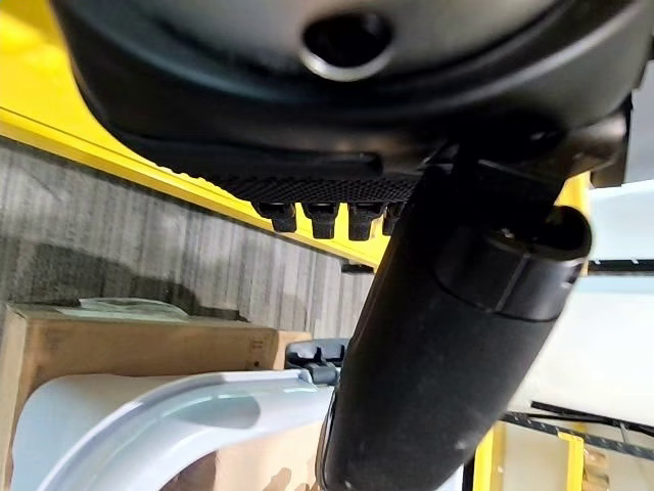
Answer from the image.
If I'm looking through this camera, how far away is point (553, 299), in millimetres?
~60 millimetres
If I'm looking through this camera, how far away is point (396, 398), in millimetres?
~78 millimetres
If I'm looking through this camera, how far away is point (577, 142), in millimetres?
~53 millimetres
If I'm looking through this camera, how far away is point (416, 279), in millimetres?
~68 millimetres
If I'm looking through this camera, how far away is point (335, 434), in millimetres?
~93 millimetres
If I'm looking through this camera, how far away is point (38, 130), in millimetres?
~276 millimetres
